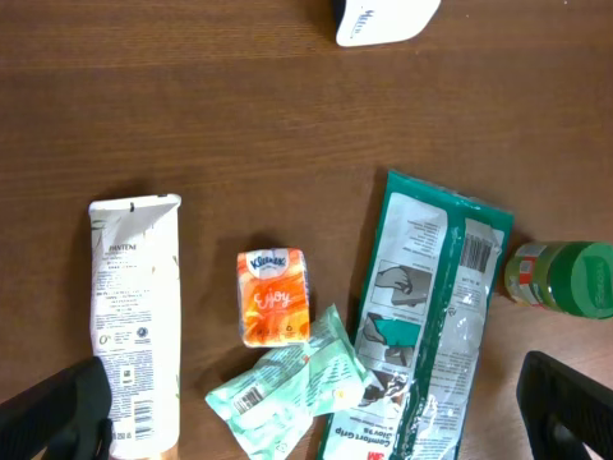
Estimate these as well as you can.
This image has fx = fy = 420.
deeper of the point at (x=14, y=428) and the point at (x=339, y=272): point at (x=339, y=272)
the point at (x=206, y=215) z-depth (millimetres): 354
the point at (x=534, y=197) vs the point at (x=207, y=286) nearer: point at (x=207, y=286)
distance the point at (x=206, y=215) to the point at (x=534, y=197) (millimetres): 335
the point at (x=372, y=119) depth value (millimetres): 392
the point at (x=372, y=119) distance from the point at (x=471, y=385) (millimetres): 273
the point at (x=471, y=385) depth from viewpoint (millimetres): 394
